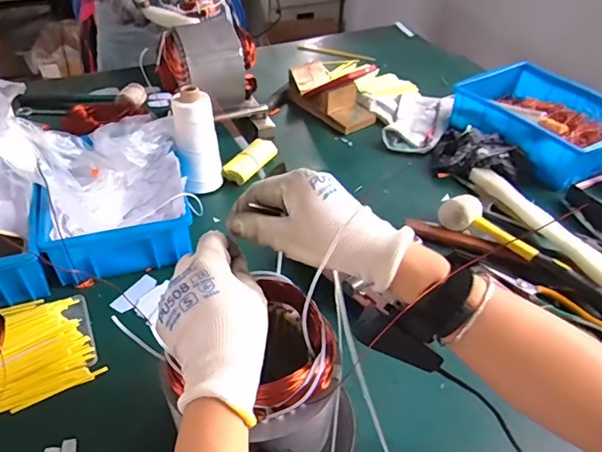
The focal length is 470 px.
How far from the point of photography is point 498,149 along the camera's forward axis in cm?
87.3

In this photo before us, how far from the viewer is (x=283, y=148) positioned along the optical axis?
0.989 metres

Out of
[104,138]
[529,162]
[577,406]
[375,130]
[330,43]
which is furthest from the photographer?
[330,43]

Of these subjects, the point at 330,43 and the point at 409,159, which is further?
the point at 330,43

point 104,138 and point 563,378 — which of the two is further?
point 104,138

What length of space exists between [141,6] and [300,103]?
41.2 centimetres

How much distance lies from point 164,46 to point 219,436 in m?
0.766

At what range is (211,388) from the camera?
29.0cm

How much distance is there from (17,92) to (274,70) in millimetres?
873

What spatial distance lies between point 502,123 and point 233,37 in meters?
0.516

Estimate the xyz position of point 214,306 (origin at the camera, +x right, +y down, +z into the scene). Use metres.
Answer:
(-0.062, 0.057, 0.321)

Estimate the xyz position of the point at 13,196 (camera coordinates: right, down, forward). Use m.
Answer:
(-0.423, -0.043, 0.662)

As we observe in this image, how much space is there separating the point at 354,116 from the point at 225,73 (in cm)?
29.2

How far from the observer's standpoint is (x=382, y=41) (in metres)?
1.497

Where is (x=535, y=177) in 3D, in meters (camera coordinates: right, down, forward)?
(0.417, -0.083, 0.881)

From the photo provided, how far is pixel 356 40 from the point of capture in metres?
1.556

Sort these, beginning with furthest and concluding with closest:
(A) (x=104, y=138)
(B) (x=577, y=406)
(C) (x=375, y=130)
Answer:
(C) (x=375, y=130), (A) (x=104, y=138), (B) (x=577, y=406)

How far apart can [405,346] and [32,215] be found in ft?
1.721

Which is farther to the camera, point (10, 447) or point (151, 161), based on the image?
point (151, 161)

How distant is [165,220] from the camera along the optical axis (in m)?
0.630

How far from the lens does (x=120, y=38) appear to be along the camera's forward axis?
4.219 feet

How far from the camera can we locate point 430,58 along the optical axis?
1390 millimetres

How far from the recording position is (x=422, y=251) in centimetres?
35.6
